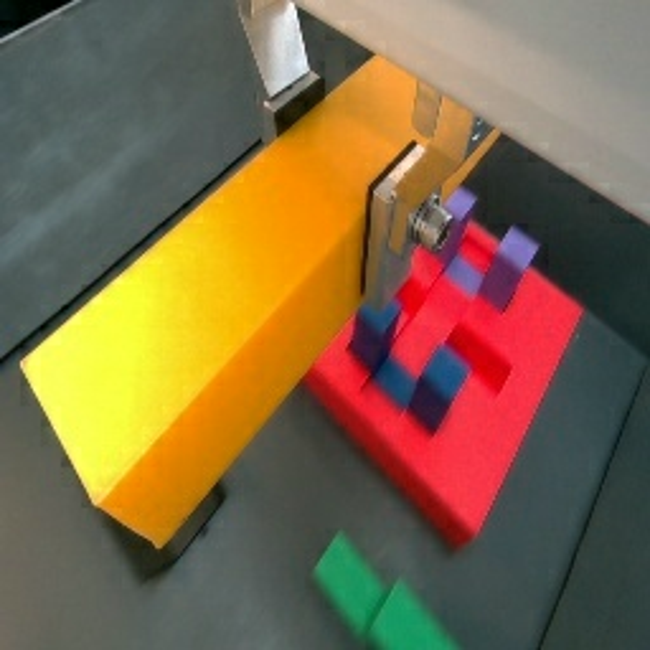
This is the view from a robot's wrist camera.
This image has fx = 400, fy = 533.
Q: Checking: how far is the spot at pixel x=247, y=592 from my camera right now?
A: 35.4 centimetres
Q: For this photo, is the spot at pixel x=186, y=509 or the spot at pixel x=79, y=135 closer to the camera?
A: The spot at pixel x=186, y=509
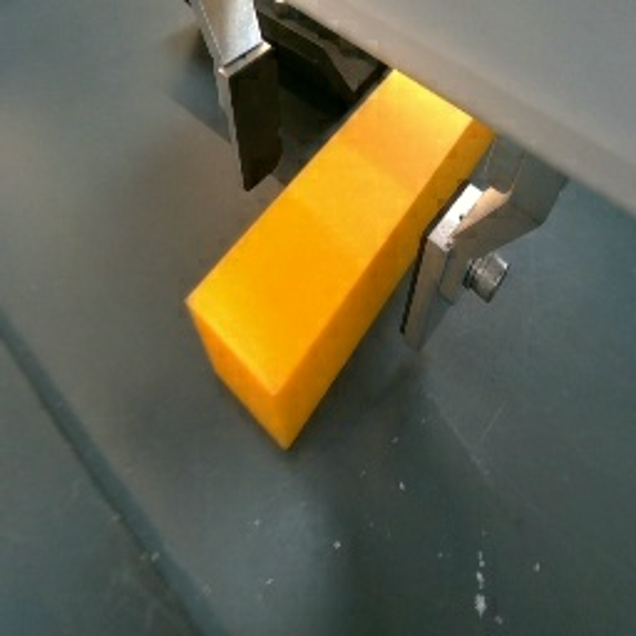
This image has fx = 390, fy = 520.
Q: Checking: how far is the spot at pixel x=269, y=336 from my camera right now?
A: 11.1 centimetres
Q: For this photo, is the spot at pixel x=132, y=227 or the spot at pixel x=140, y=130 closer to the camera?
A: The spot at pixel x=132, y=227
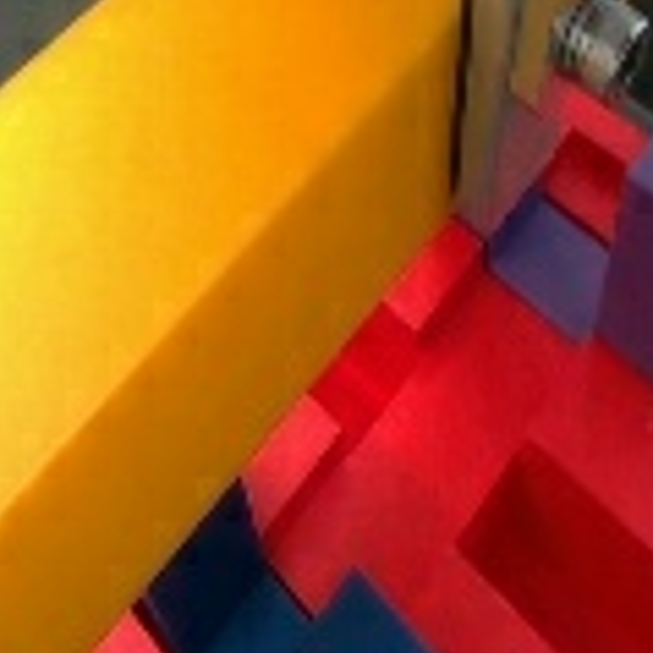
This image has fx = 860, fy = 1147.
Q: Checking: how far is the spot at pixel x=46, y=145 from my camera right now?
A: 10.2 centimetres
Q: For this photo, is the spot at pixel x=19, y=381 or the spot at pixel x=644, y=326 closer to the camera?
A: The spot at pixel x=19, y=381
